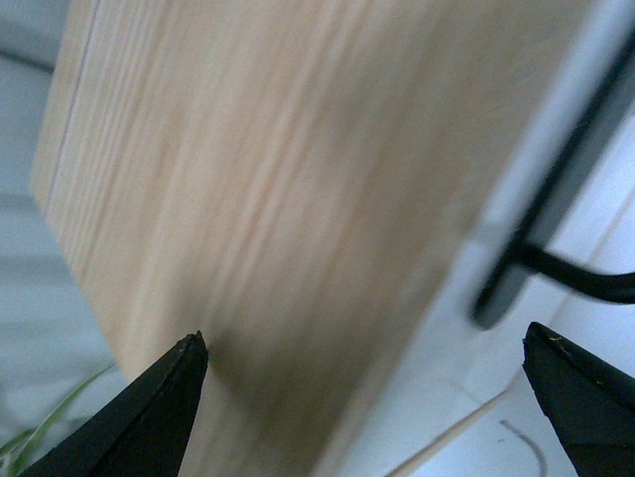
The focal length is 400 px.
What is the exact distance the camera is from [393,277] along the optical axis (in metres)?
0.074

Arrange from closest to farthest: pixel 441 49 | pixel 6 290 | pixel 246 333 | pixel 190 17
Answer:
pixel 441 49, pixel 246 333, pixel 190 17, pixel 6 290

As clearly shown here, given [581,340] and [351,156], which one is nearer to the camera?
[351,156]

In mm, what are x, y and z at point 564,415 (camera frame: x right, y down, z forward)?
(54, 38, 86)

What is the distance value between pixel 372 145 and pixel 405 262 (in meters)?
0.024

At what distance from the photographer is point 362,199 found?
79 millimetres

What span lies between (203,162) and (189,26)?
2.01 inches

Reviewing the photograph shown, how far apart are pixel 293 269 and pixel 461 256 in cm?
3.6

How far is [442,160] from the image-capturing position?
68 millimetres

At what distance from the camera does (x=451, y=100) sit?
2.68 inches

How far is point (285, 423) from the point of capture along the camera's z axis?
88 millimetres

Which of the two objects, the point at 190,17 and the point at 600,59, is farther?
the point at 190,17

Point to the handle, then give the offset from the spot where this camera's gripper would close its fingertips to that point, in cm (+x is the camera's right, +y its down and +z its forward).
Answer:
(556,199), offset (4.3, -3.1, -1.6)

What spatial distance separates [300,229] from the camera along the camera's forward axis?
0.090 metres

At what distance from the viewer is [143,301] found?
13.7 centimetres

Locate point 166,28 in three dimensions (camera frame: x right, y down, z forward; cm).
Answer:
(-5.5, -7.8, 14.3)

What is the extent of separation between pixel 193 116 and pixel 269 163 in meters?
0.042

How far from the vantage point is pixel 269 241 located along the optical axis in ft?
0.314
